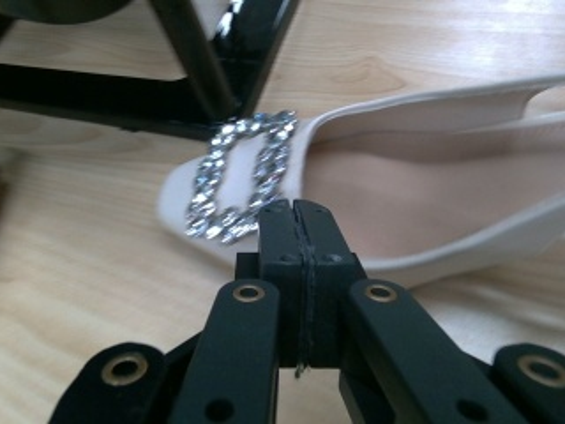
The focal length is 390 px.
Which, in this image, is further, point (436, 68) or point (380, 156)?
point (436, 68)

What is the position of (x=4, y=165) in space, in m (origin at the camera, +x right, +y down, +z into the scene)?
(-0.174, -0.029, 0.229)

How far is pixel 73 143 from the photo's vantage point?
0.225 m

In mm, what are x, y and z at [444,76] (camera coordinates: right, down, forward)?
(81, -68, 197)

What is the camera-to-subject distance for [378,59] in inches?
8.25

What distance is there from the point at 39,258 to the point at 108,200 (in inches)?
1.83

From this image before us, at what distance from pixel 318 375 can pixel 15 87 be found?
25.7cm

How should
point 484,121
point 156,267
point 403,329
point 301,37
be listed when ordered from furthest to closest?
1. point 301,37
2. point 156,267
3. point 484,121
4. point 403,329

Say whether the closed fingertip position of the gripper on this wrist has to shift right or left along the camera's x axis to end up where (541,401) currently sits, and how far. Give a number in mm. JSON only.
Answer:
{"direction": "right", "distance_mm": 32}

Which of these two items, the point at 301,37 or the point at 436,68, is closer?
the point at 436,68

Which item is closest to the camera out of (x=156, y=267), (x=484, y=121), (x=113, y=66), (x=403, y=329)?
(x=403, y=329)

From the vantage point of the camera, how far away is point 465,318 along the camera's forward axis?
0.484 ft

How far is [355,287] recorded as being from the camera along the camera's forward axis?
0.246 ft

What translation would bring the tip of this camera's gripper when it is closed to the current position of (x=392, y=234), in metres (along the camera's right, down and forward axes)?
(0.042, 0.002, 0.045)

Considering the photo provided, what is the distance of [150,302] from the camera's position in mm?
173

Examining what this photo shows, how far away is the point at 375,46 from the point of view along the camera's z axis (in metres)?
0.214

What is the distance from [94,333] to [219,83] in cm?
12.9

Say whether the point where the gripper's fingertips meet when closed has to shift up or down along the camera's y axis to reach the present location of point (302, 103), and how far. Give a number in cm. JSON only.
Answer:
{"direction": "up", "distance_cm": 6.5}

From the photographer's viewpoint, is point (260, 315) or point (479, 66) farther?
point (479, 66)

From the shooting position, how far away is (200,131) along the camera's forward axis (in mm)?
200

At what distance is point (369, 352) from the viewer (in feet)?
0.210

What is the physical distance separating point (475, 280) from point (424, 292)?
2.0 centimetres

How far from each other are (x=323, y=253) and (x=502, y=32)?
0.188 metres

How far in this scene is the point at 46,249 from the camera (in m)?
0.196

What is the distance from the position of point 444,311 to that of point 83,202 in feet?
0.605

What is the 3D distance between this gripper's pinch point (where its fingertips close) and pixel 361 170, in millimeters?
72

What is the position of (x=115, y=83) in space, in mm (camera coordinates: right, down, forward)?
(-100, -76, 223)
